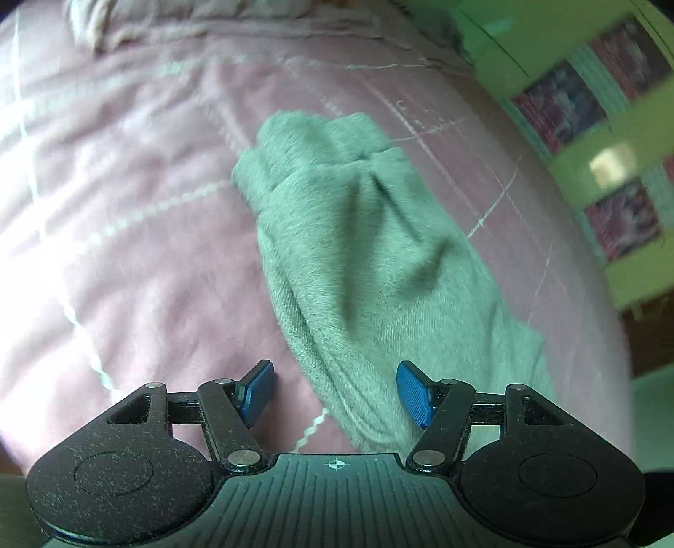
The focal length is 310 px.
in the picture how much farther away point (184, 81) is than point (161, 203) Roughly 36 mm.
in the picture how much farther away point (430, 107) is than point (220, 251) Roughly 272 mm.
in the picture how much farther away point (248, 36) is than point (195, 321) Roughly 125 mm.
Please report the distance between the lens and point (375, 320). Roughly 162 mm.
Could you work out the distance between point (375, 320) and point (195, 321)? Roughly 93 mm.
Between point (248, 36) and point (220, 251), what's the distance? Roughly 300 mm.
